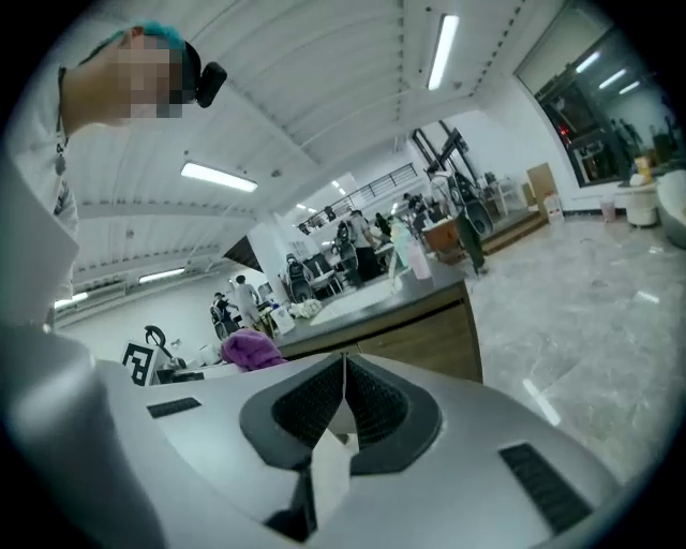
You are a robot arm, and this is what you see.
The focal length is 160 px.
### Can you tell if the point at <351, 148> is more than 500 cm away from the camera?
No.

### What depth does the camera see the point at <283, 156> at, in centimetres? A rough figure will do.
222

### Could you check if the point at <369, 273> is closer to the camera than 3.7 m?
Yes.

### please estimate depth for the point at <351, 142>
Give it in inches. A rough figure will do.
102

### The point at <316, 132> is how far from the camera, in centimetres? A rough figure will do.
203

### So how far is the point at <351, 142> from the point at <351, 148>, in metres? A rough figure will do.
0.14

